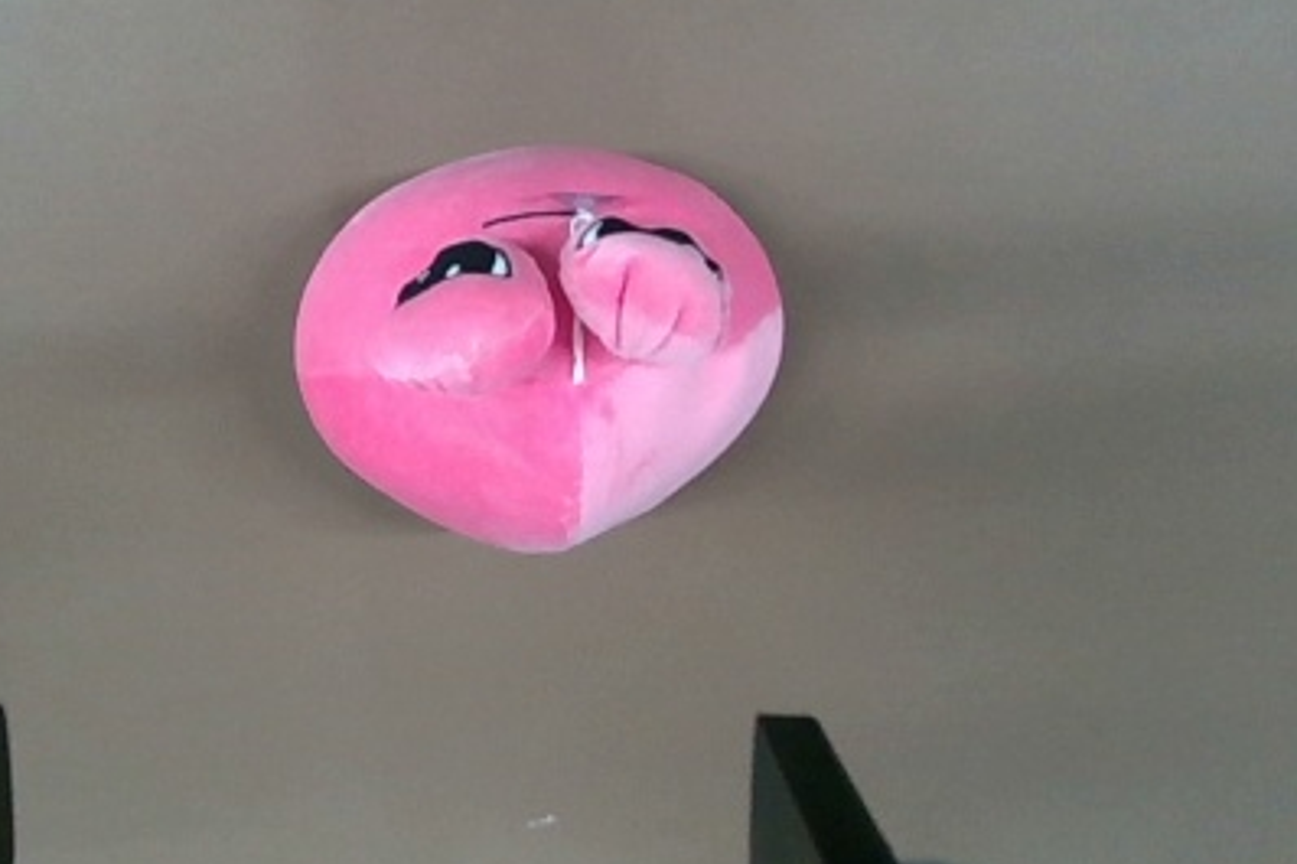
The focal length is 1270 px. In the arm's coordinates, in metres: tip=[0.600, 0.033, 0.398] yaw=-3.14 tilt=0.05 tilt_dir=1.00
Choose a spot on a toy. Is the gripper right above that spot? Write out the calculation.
Toy: pixel (542, 350)
Going straight down, the gripper lands at: (454, 373)
Gap right in the picture ≈ 0.026 m
Gap up in the picture ≈ 0.005 m
Picture right, in the arm's axes = (cos(yaw), sin(yaw)) = (cos(-3.14), sin(-3.14)) = (-1.000, -0.002)
Picture up, in the arm's axes = (-sin(yaw), cos(yaw)) = (0.002, -1.000)
Move = gap right * picture right + gap up * picture up = 0.026 * (-1.000, -0.002) + 0.005 * (0.002, -1.000) = (-0.026, -0.005) m
Target = tip + move = (0.600, 0.033) + (-0.026, -0.005) = (0.574, 0.028) m
Length of the move = sqrt((-0.026)^2 + (-0.005)^2) = 0.026 m
Lined up (within 0.02 m)? 0.026 >= 0.02, so no
